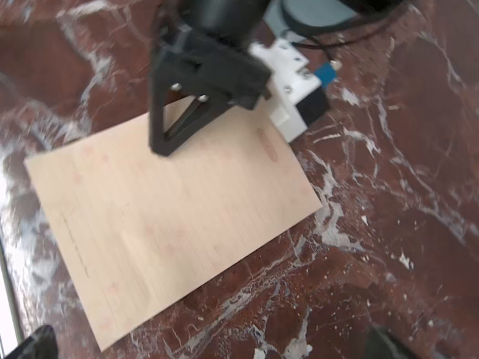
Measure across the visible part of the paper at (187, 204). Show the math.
Physical size: about 21.1 cm
Opposite edges: (62, 255), (297, 160)
Apparent size = sqrt((297 - 62)^2 + (255 - 160)^2) = 253 px
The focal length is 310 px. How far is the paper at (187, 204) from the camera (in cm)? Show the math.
Distance from the camera = focal length * physical size / apparent size = 310 * 21.1 / 253 = 25.9 cm
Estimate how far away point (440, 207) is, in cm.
31.1
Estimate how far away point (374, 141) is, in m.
0.315
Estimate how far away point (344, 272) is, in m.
0.270
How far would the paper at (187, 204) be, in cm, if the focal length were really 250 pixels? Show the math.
Distance from the camera = focal length * physical size / apparent size = 250 * 21.1 / 253 = 20.8 cm
